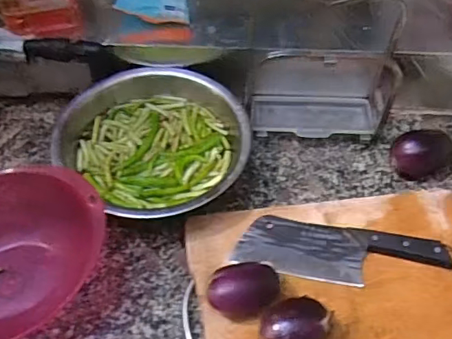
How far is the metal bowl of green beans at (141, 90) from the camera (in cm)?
73.5
